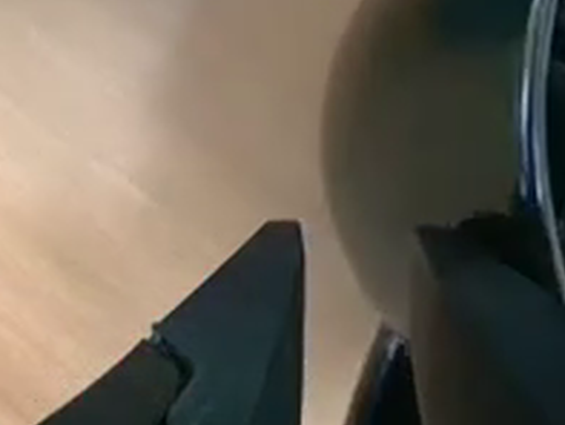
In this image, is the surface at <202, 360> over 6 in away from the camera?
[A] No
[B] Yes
A
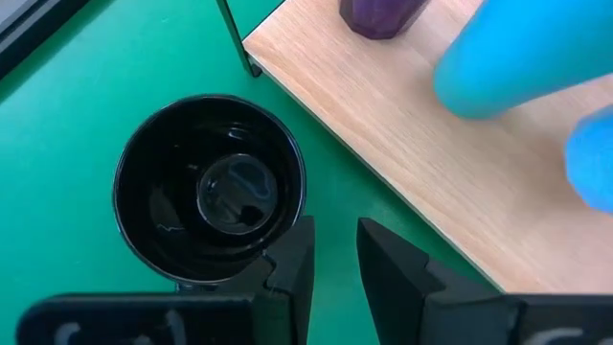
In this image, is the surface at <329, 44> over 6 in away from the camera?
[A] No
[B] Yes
B
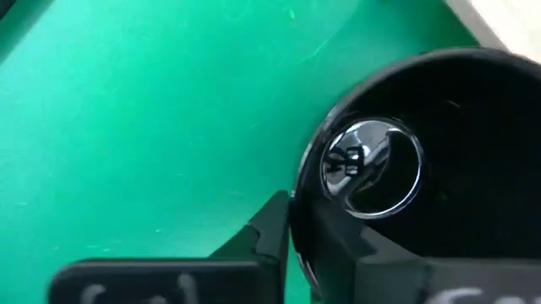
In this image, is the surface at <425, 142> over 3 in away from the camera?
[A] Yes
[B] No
A
